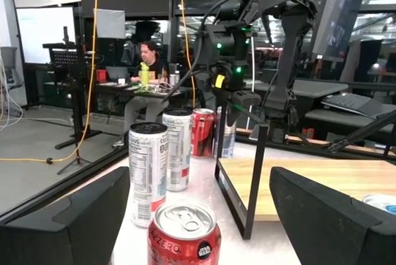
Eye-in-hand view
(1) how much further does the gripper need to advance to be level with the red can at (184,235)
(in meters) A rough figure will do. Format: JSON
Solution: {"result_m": 0.07}
